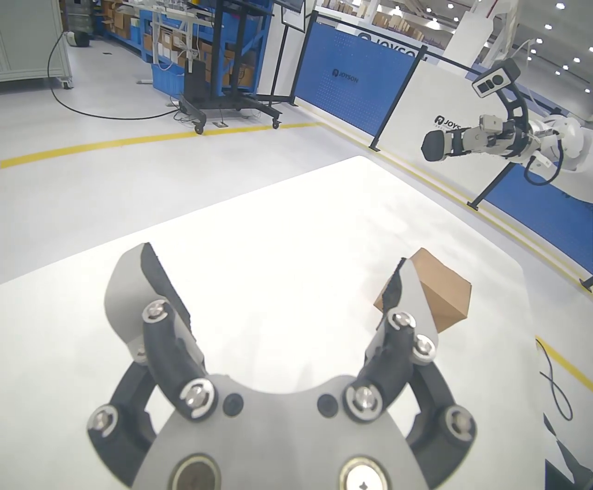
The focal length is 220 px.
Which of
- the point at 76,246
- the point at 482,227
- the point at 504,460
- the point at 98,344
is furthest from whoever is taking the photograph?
the point at 482,227

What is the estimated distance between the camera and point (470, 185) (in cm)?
253.2

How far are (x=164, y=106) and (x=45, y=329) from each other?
8.635 feet

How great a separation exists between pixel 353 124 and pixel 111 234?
10.458ft

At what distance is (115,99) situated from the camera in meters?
1.97

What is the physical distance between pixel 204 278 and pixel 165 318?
0.20 metres

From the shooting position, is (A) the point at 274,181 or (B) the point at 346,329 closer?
(B) the point at 346,329

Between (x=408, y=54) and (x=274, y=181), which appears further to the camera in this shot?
(x=408, y=54)

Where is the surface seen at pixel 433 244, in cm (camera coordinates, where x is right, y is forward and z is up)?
(35.3, 50.9, 1.1)

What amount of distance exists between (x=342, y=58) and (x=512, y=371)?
11.916 feet

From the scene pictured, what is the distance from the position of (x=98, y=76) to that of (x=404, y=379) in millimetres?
3661

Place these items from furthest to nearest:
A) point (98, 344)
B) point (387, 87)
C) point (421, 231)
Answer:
point (387, 87) → point (421, 231) → point (98, 344)

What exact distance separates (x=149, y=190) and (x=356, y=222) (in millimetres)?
1243

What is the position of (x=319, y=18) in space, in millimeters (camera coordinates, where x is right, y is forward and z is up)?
(490, 2786, 3102)

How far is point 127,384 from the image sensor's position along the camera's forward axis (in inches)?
2.79

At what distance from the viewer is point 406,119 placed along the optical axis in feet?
8.59

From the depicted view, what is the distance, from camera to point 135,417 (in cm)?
6.5

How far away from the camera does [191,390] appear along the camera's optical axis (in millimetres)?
58

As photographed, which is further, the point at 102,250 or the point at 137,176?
the point at 137,176

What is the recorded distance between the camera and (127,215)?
1089 millimetres

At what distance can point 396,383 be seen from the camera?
65mm

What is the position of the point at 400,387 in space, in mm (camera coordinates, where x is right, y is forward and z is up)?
(36, 66, -42)

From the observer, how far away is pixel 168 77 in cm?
224.1
